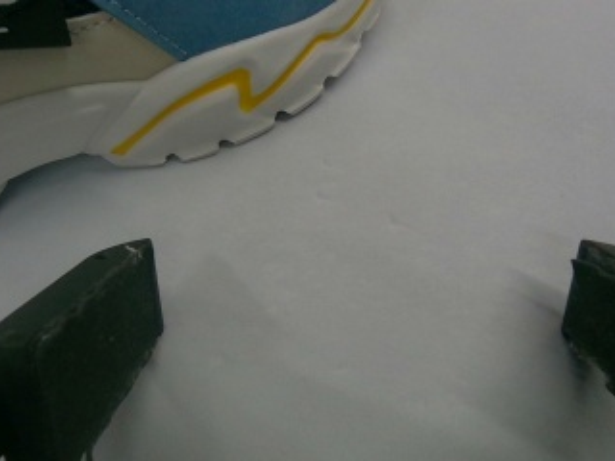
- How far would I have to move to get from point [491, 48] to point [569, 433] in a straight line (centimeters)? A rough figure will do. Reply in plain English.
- Roughly 13 centimeters.
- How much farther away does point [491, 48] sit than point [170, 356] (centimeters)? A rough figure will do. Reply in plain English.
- It's 5 centimeters deeper.
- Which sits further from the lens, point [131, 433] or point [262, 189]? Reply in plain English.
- Probably point [262, 189].
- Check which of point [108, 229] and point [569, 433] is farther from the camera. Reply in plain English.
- Point [108, 229] is deeper.
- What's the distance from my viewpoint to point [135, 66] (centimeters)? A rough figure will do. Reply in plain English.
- It's 11 centimeters away.
